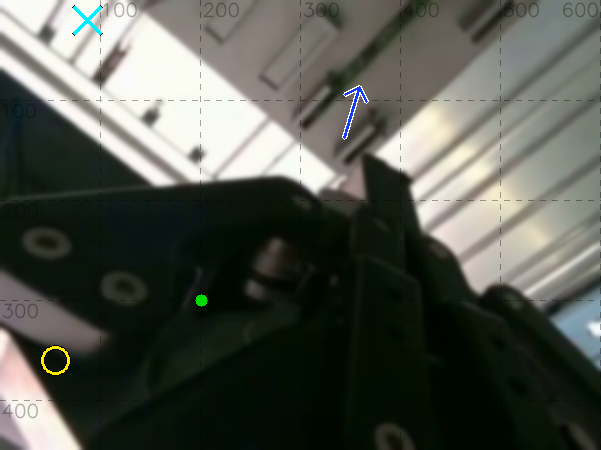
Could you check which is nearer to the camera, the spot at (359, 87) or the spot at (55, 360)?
the spot at (55, 360)
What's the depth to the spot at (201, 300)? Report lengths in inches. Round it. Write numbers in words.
four inches
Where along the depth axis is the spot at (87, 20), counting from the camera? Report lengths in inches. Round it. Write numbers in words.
thirteen inches
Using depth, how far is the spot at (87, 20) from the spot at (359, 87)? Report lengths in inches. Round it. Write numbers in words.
seven inches
